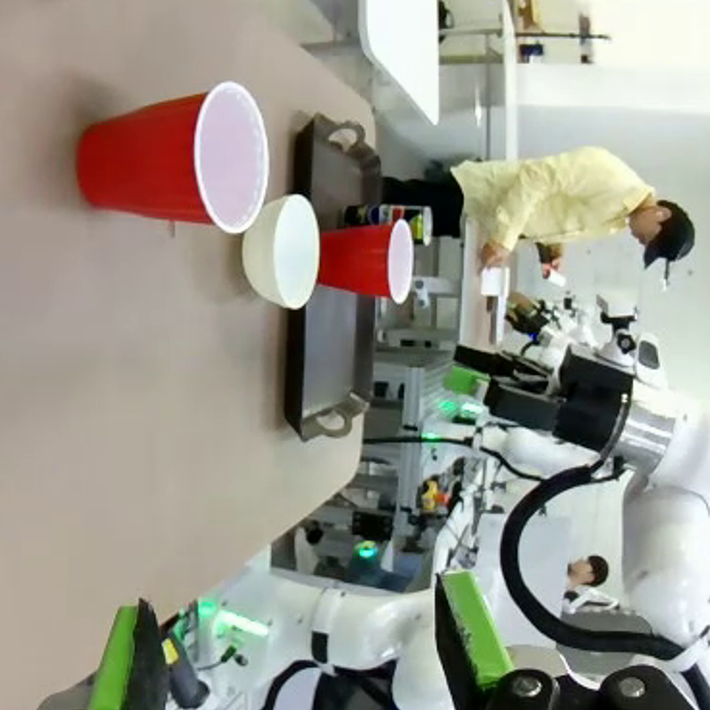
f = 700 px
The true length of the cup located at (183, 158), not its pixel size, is 5.1 inches.
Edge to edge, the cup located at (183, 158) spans 3.1 inches.
